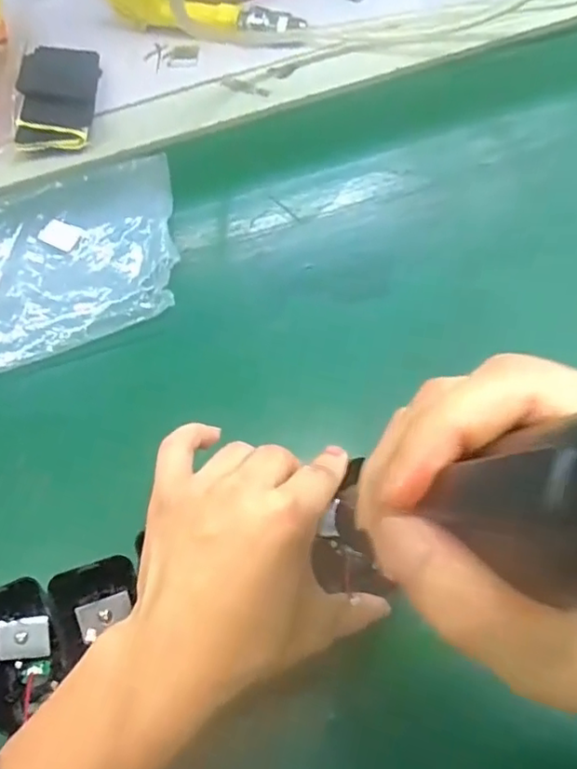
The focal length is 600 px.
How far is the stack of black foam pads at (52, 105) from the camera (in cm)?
48.9
